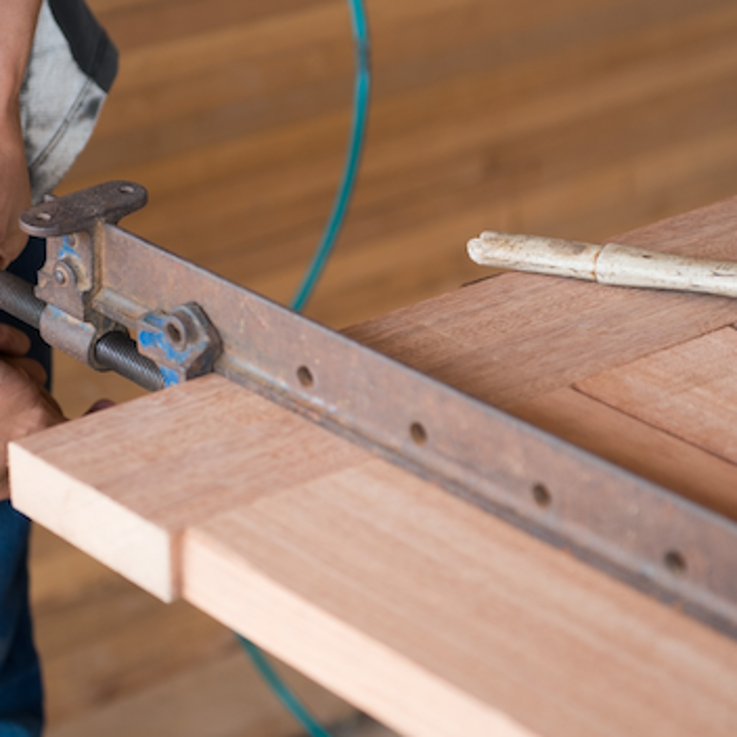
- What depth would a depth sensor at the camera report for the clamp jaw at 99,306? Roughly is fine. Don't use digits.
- Five feet.
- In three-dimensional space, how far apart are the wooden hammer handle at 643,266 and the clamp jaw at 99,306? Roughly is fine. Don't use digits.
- One foot.
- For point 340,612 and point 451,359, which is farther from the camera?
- Point 451,359.
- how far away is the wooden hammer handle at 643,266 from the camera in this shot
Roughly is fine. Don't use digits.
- Four feet.
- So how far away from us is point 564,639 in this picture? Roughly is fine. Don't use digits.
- Four feet.
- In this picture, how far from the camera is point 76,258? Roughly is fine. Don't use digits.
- Five feet.
